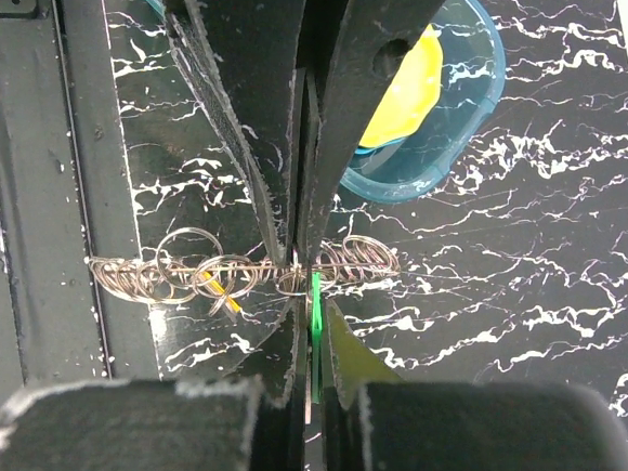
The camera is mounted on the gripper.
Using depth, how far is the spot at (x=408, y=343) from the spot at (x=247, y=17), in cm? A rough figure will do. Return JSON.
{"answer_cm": 43}

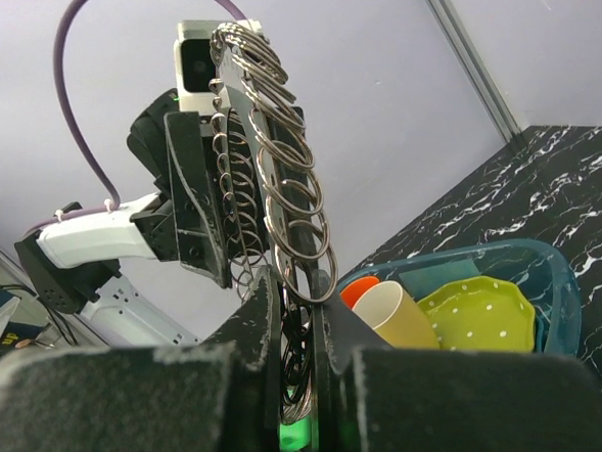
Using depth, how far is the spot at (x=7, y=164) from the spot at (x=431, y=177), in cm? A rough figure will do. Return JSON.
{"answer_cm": 89}

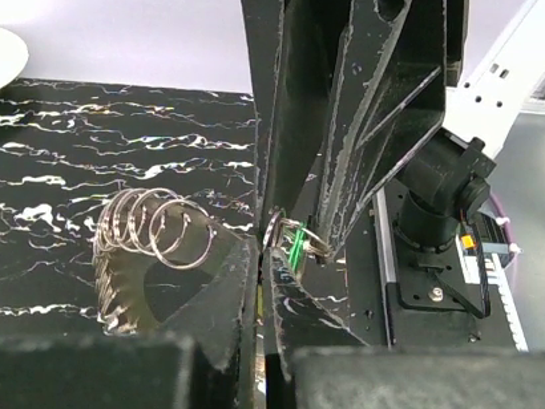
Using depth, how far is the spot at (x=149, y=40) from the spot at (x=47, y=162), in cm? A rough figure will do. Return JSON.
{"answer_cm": 26}

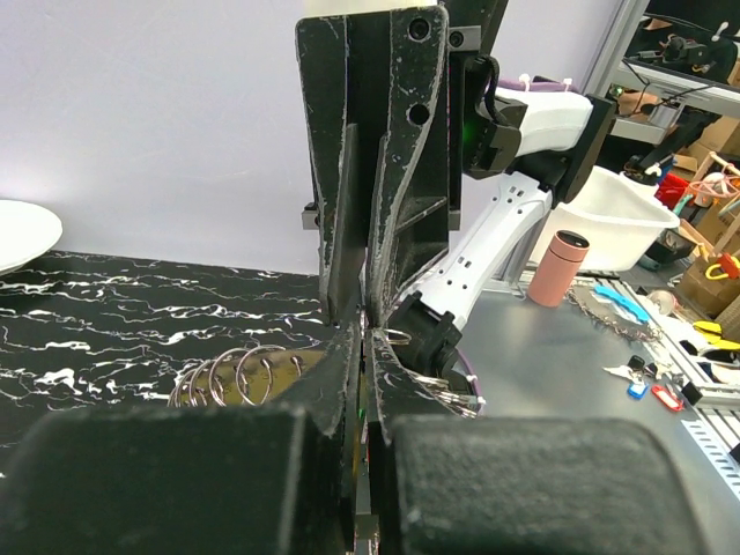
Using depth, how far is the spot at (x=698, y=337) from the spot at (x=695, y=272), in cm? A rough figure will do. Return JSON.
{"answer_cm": 66}

